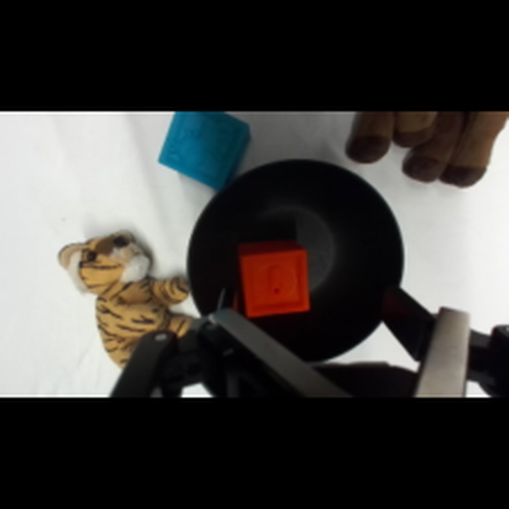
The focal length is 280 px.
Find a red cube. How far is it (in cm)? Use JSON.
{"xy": [273, 282], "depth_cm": 20.0}
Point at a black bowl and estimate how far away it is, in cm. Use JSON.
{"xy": [341, 217], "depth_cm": 25.8}
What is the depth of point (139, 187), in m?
0.272
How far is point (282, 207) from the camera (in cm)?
27.0
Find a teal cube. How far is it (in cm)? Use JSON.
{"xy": [205, 148], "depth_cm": 21.4}
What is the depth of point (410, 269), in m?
0.281
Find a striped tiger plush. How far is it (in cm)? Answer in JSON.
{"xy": [119, 296], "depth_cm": 25.3}
